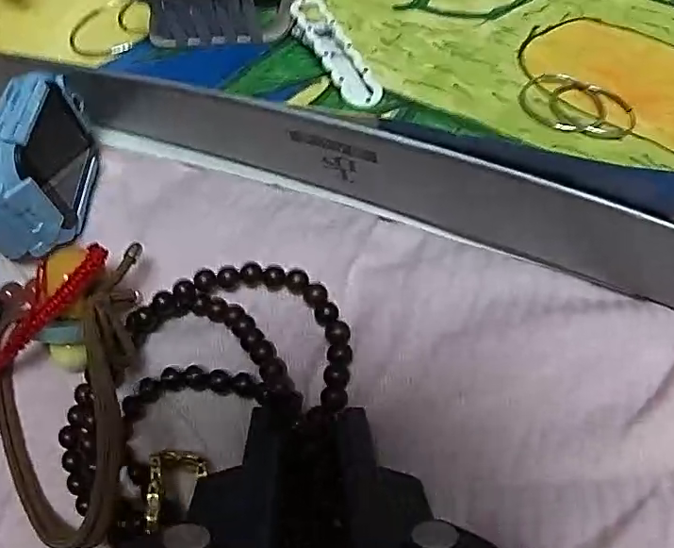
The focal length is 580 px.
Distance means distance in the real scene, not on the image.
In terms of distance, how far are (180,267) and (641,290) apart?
0.390ft

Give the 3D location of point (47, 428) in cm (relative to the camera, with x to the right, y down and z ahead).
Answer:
(-6.9, 3.7, 12.3)

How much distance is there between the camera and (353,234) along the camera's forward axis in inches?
5.97

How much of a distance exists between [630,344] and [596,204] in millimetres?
39

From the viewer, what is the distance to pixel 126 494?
4.41 inches

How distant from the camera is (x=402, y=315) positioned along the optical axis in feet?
0.448

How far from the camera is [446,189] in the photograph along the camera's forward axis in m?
0.135

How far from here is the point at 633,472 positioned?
0.363 ft

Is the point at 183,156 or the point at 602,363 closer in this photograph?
the point at 602,363

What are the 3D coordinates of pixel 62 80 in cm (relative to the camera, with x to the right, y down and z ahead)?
(-8.1, -5.8, 15.3)

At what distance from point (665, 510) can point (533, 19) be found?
18.4 centimetres

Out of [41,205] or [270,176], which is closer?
[41,205]

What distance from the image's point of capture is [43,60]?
0.161 meters

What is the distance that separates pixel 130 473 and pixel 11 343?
0.140 ft

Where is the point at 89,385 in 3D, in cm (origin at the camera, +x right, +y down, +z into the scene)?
(-5.7, 2.6, 12.4)

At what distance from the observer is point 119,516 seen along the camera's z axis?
108mm

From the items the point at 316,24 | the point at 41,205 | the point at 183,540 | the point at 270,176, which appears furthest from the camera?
the point at 316,24

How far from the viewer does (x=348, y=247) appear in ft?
0.490

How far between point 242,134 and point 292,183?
0.022m

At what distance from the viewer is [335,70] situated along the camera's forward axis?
0.182 meters

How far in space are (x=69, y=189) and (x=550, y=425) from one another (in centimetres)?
14.0

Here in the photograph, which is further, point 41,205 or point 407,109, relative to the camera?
point 407,109

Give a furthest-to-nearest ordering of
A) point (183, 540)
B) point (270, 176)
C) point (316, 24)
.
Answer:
point (316, 24) > point (270, 176) > point (183, 540)
